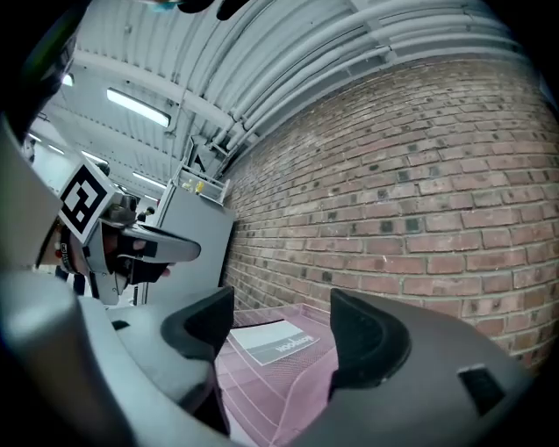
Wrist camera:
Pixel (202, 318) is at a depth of 5.0 centimetres.
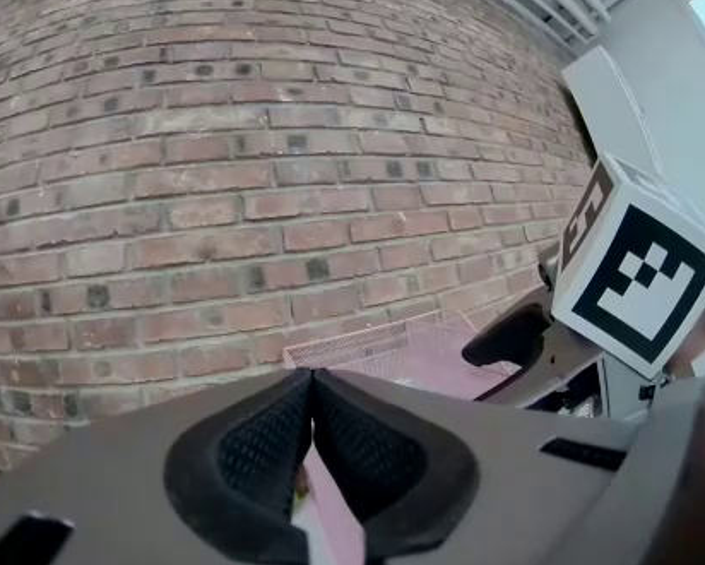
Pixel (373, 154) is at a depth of 49.1 centimetres.
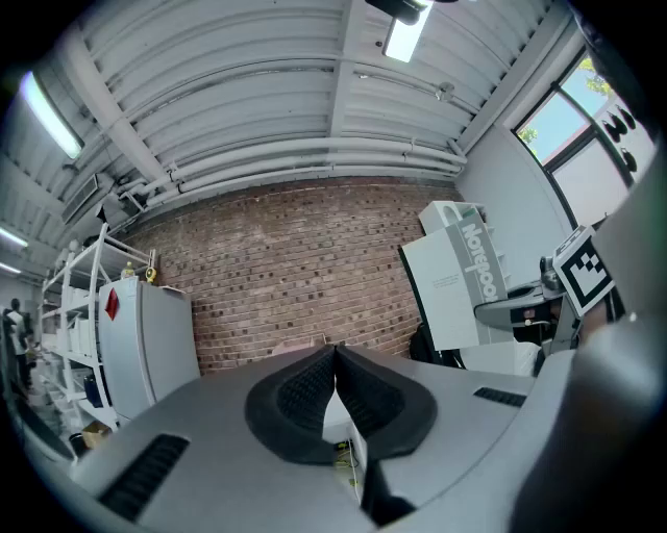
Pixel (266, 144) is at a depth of 107.8 centimetres.
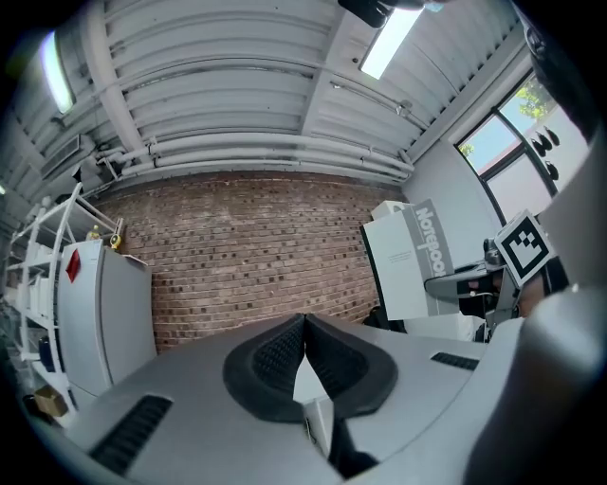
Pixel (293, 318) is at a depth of 9.6 centimetres.
